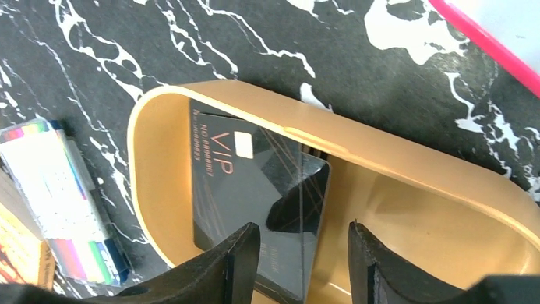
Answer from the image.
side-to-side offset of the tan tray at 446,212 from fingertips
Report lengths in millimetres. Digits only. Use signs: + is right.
+62
